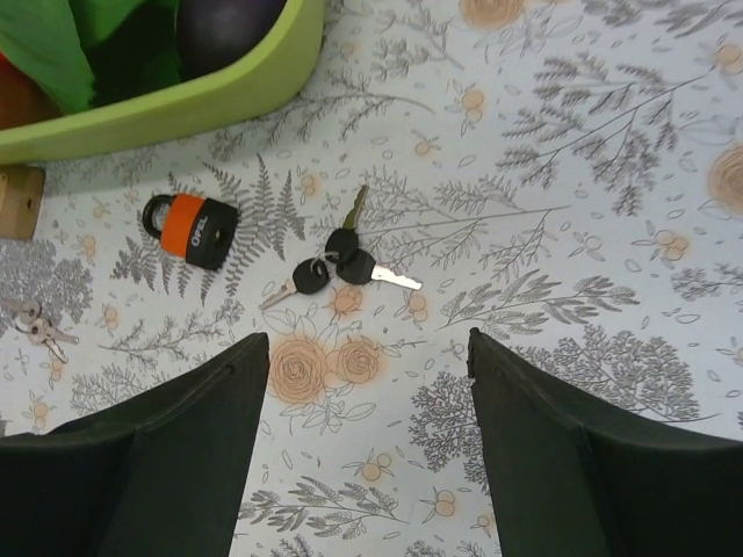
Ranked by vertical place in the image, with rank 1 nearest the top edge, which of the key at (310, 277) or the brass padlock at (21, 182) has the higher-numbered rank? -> the key
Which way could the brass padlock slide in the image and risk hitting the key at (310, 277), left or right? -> right
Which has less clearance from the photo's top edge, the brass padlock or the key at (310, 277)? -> the brass padlock
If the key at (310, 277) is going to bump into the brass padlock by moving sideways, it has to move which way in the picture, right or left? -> left
